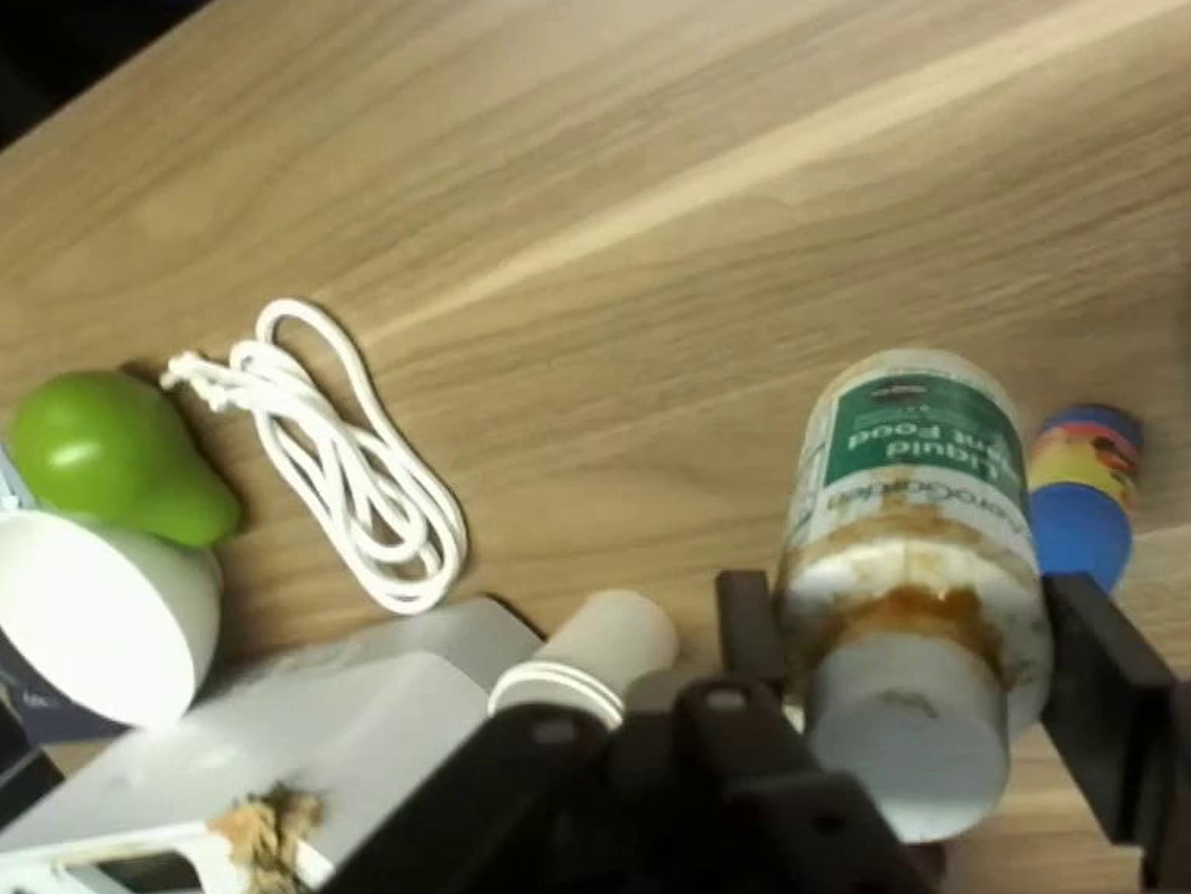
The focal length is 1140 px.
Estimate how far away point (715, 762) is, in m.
0.114
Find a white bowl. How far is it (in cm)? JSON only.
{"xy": [100, 616], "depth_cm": 53.0}
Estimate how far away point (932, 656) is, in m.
0.147
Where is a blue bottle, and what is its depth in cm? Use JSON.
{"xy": [1081, 504], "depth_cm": 30.5}
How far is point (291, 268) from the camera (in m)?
0.442
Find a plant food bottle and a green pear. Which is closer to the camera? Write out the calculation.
Plant food bottle: at (924, 451), depth ≈ 17.7 cm
Green pear: at (115, 451), depth ≈ 46.4 cm
Depths: 17.7 < 46.4
Closer: plant food bottle
